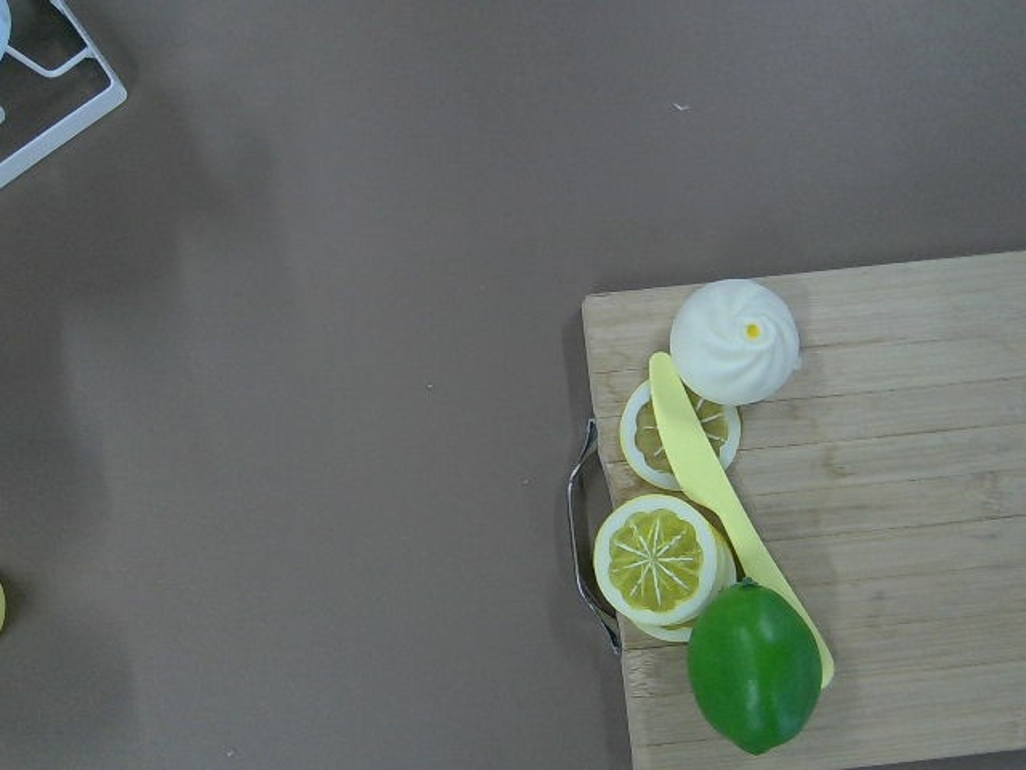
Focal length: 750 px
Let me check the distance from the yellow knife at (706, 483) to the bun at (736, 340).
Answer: roughly 7.0 cm
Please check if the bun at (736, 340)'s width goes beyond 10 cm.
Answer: no
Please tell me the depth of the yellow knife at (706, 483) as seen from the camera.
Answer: roughly 35.5 cm
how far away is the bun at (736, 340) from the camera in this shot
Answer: roughly 33.4 cm
